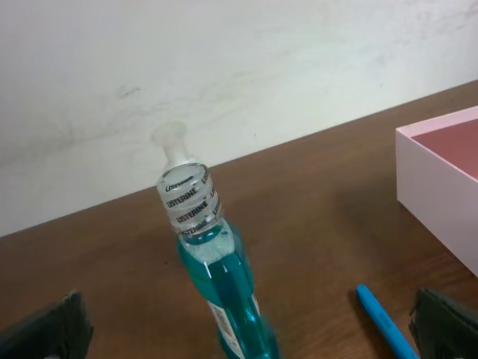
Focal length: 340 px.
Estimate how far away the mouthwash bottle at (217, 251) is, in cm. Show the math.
True size ~ 3.7 cm
Opposite edges: (184, 263), (241, 243)
Size in pixels = sqrt((241 - 184)**2 + (263 - 243)**2) = 60 px
Depth = focal length * true size / size in pixels = 340 * 3.7 / 60 = 21.0 cm
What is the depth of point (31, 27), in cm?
47.8
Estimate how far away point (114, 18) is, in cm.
49.7
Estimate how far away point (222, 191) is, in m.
0.54
